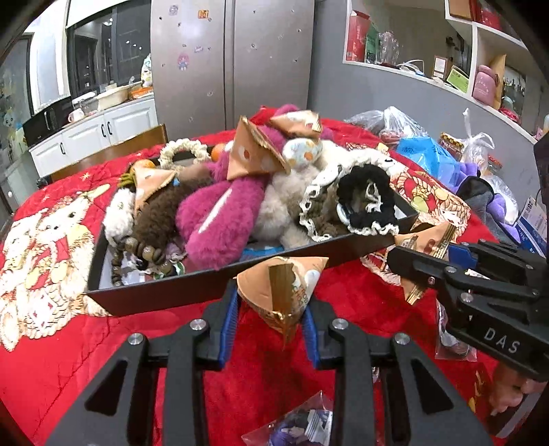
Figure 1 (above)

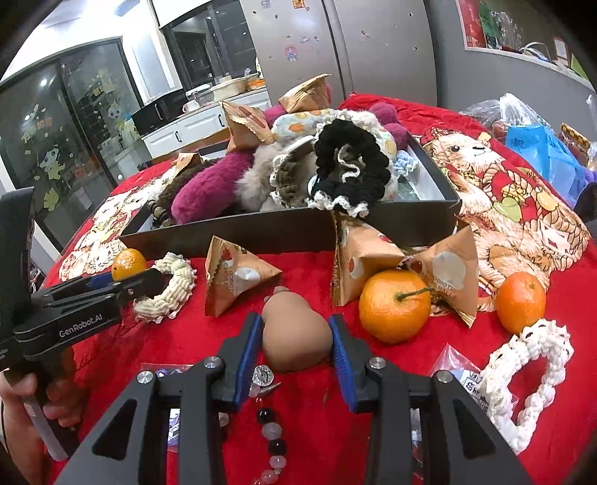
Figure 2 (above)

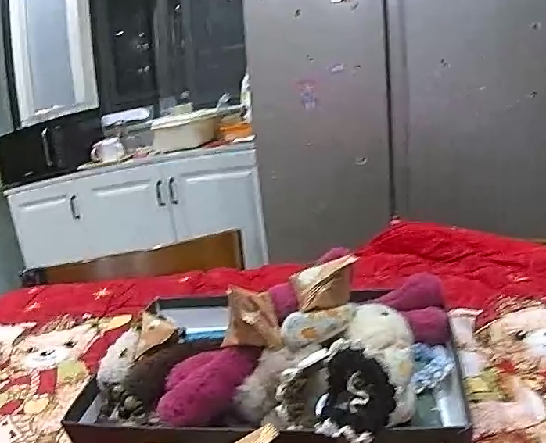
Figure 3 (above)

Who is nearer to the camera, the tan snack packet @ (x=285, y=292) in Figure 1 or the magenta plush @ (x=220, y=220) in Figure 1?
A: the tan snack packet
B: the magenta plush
A
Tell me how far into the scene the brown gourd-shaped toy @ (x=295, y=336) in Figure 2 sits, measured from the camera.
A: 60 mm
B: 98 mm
B
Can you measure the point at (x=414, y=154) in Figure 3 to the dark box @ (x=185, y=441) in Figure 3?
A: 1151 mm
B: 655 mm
A
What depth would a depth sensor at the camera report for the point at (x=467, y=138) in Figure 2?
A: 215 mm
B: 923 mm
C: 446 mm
A
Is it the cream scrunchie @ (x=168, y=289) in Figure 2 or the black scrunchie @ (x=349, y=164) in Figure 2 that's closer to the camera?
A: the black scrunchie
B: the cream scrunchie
A
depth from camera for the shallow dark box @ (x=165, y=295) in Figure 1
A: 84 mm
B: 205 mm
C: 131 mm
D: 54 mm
C
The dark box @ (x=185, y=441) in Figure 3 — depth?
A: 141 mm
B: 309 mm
B
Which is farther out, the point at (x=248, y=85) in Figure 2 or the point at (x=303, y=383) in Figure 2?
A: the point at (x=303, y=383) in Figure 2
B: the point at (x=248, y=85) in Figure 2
B
